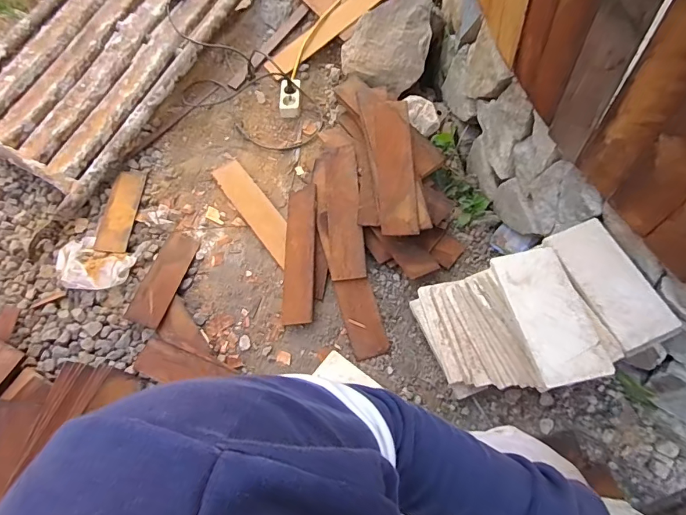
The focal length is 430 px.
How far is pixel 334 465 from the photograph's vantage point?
0.182m

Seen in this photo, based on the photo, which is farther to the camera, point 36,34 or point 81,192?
point 36,34

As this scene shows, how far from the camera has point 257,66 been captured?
125.8 cm

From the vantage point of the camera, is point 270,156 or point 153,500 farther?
point 270,156

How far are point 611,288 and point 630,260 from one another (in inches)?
2.49

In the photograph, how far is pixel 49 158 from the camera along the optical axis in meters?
1.044

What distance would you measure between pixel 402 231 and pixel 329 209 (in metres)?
0.192

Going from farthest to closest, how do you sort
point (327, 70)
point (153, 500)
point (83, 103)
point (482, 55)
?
point (327, 70)
point (83, 103)
point (482, 55)
point (153, 500)

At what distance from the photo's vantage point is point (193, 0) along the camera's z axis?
1247 millimetres

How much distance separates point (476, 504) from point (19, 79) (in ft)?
4.810

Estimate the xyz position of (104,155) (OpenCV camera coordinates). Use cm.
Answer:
(-61.7, -26.3, 104.4)

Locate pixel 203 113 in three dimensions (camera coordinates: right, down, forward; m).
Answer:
(-0.412, -0.423, 1.214)

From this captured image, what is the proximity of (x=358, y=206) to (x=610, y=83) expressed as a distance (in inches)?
20.00

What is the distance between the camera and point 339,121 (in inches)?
47.11

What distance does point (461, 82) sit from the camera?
1.122m

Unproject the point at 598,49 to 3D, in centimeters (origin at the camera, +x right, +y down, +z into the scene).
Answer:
(34.1, -28.0, 61.5)

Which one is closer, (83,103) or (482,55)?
(482,55)

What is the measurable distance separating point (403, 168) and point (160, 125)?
723 millimetres

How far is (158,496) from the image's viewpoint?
0.147 metres

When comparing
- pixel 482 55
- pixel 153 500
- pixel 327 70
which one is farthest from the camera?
pixel 327 70

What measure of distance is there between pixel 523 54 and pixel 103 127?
99.9 centimetres

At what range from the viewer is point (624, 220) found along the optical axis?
71.9 cm

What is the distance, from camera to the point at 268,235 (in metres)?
1.042
